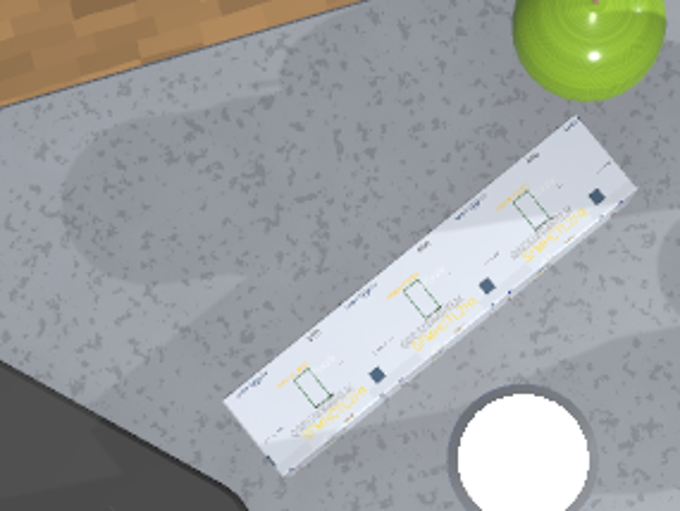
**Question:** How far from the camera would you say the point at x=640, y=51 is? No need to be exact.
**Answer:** around 59 centimetres

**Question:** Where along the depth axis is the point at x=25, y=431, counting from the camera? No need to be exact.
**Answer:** around 63 centimetres

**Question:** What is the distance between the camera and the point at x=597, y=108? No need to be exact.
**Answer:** around 64 centimetres

